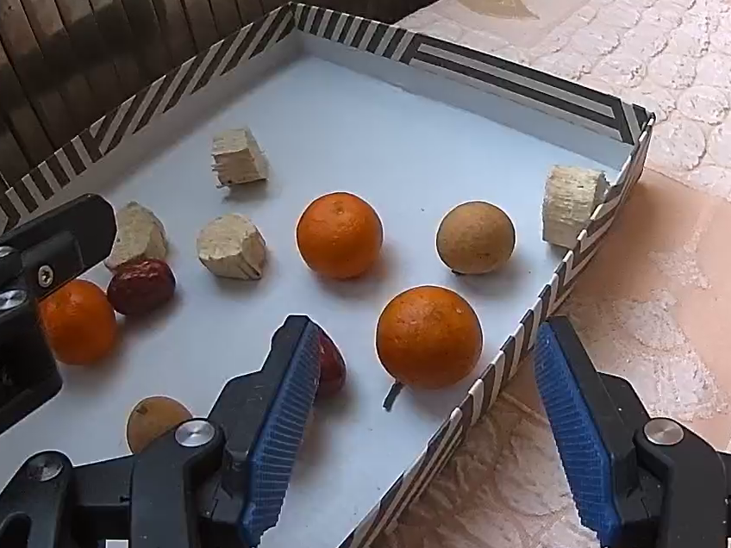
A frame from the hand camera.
How should the orange located at [340, 231] be displaced, using the camera's left/right, up/down and forward/back directions, so that it sits where the round tan fruit located at [474, 239] is? Give it in m.
Answer: Right: 0.047 meters; down: 0.002 meters; back: 0.004 meters.
Is the round tan fruit located at [474, 239] narrow enough relative to a 0.012 meters gripper opening? True or false?
Answer: False.
Is the orange located at [340, 231] too wide for the fingers, given they open to 0.07 meters? True or false?
Answer: False.
